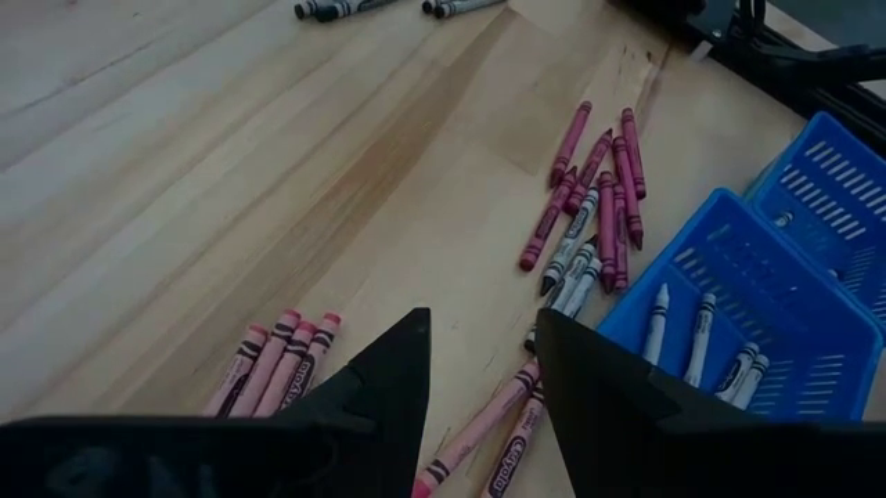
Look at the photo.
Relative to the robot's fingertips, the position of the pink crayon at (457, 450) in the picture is lower.
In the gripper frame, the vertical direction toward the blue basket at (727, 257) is down.
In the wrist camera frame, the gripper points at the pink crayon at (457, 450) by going down.
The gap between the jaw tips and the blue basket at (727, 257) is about 22.4cm.
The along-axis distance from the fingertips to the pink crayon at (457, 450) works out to 5.8cm.
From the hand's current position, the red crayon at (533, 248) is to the right.
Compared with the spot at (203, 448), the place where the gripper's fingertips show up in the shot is higher.
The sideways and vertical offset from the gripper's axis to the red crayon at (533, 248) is 4.0cm right and 3.0cm down.
